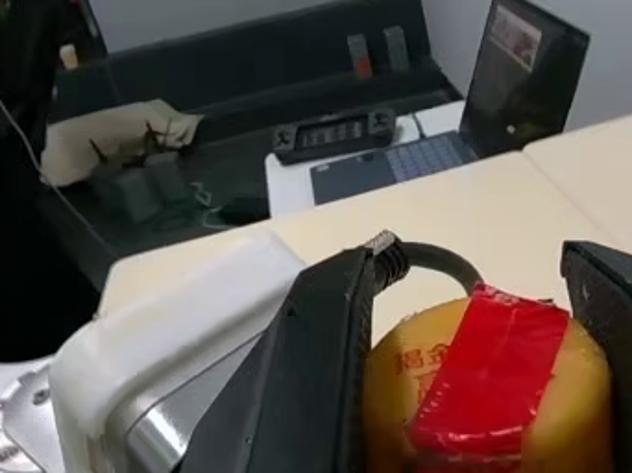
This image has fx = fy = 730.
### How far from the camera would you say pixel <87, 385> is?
5.4 inches

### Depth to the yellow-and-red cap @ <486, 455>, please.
2.7 inches

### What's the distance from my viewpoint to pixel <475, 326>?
3.3 inches

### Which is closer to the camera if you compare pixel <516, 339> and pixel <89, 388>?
pixel <516, 339>

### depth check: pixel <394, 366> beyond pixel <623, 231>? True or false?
false

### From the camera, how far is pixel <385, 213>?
25.0 inches

